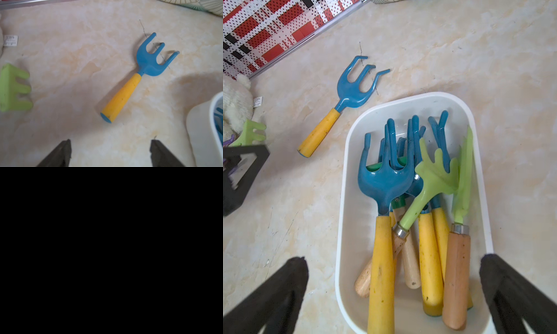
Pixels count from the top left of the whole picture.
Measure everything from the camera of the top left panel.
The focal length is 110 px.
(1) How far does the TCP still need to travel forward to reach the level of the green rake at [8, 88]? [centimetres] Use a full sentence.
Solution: The along-axis distance from the fingertips to the green rake at [8, 88] works out to 8.7 cm.
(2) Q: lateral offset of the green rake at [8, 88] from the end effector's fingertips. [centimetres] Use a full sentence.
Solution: Taken left-right from the claw, the green rake at [8, 88] is located 15.7 cm to the left.
